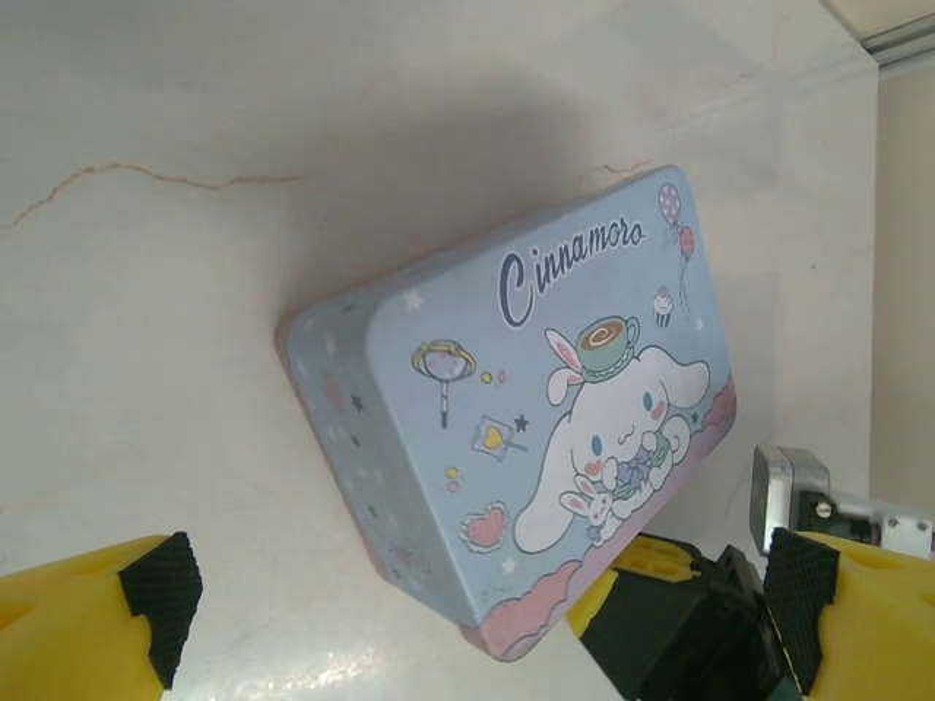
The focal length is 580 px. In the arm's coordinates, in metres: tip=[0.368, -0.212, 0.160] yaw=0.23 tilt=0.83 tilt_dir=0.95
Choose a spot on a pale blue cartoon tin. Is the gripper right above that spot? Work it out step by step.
Pale blue cartoon tin: pixel (514, 395)
Going straight down, the gripper lands at: (228, 461)
Offset right in the picture ~ 0.067 m
Offset up in the picture ~ 0.023 m
Picture right, in the arm's axes = (cos(yaw), sin(yaw)) = (cos(0.23), sin(0.23)) = (0.974, 0.228)
Picture up, in the arm's axes = (-sin(yaw), cos(yaw)) = (-0.228, 0.974)
Move = offset right * picture right + offset up * picture up = 0.067 * (0.974, 0.228) + 0.023 * (-0.228, 0.974) = (0.060, 0.038) m
Goal = tip + move = (0.368, -0.212) + (0.060, 0.038) = (0.428, -0.174) m
Length of the move = sqrt(0.060**2 + 0.038**2) = 0.071 m
Lined up (within 0.02 m)? 0.071 >= 0.02, so no
